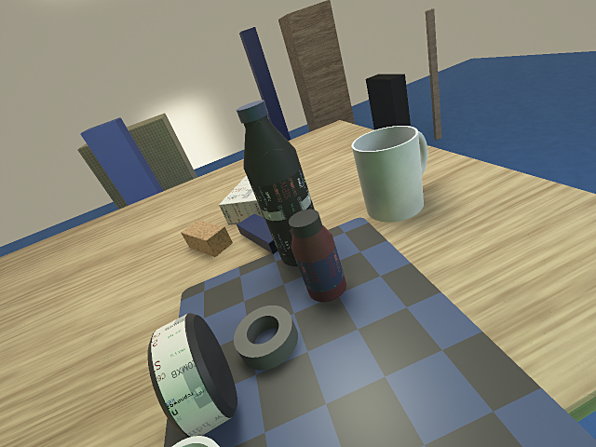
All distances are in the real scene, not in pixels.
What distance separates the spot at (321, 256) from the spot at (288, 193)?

83mm

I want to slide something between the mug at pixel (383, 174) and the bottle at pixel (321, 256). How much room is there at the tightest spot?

110mm

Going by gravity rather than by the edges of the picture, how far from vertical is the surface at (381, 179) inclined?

1 deg

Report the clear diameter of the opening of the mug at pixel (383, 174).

76mm

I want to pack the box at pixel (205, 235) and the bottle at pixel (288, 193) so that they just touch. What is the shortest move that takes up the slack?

104mm

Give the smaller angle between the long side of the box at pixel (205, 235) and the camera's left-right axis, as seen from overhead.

39 deg

